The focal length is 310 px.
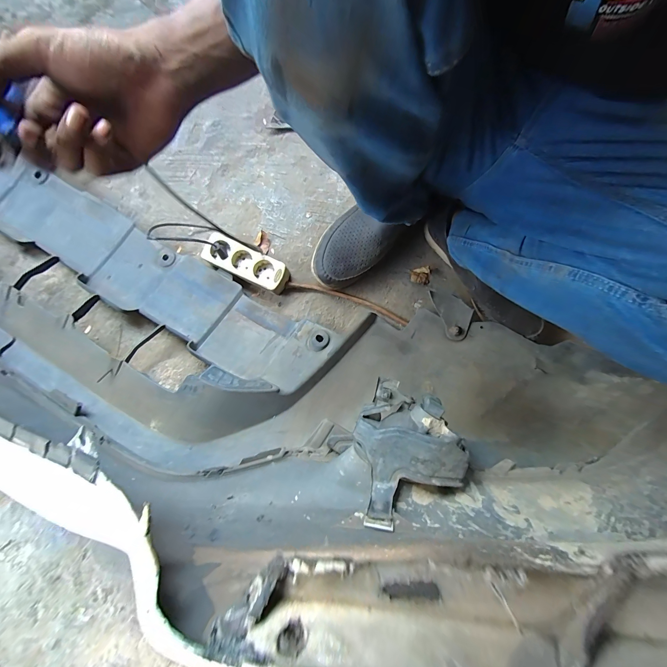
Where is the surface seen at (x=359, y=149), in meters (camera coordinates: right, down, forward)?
(0.019, -0.141, 0.238)

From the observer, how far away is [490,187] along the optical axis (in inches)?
16.06

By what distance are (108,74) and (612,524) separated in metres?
0.56

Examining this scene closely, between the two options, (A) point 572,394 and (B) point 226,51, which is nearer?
(B) point 226,51

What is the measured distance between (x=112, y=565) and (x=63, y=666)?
0.442 ft

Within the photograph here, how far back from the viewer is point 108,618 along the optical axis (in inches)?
17.61

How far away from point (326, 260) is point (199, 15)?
0.32 meters

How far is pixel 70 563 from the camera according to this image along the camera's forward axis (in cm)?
45.5

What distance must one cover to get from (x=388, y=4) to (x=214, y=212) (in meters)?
0.54

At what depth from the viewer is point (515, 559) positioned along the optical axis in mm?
230

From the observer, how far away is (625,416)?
38.5cm

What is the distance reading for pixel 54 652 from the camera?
0.43 metres

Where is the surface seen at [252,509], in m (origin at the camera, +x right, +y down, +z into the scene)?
(-0.097, 0.209, 0.366)

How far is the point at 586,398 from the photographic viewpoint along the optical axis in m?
0.44

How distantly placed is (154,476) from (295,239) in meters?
0.45

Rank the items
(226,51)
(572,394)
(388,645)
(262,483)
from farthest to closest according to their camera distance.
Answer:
(572,394) → (262,483) → (226,51) → (388,645)

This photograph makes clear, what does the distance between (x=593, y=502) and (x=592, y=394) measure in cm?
18.9

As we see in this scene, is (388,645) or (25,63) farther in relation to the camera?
(25,63)

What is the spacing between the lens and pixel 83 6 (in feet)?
2.16

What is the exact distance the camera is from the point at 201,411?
46.9cm

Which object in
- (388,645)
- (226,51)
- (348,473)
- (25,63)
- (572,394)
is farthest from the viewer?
(572,394)

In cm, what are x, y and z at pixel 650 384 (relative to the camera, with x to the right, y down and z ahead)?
(39.7, 6.4, 38.8)
